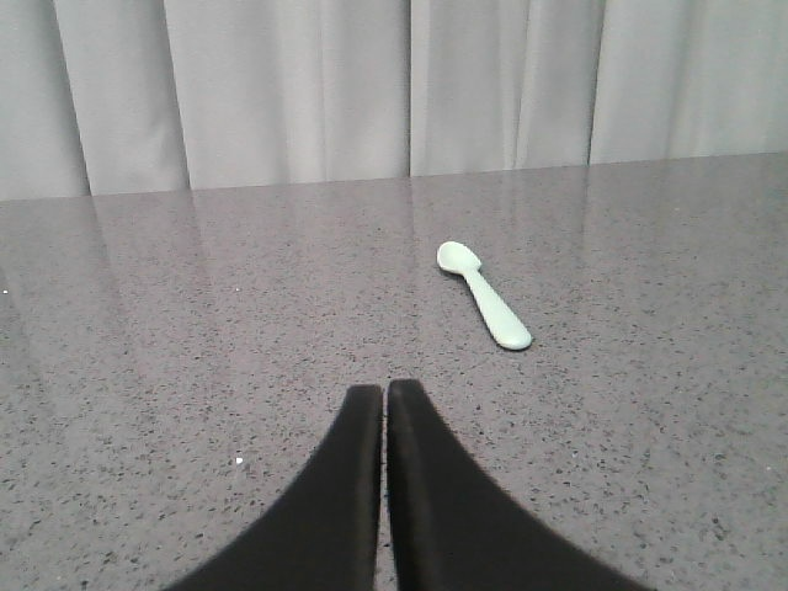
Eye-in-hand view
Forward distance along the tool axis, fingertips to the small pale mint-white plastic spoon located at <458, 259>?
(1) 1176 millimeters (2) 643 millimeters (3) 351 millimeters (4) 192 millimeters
3
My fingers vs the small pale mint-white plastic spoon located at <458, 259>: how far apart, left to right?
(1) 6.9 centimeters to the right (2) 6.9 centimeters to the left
1
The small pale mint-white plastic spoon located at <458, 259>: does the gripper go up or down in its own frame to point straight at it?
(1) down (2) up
1
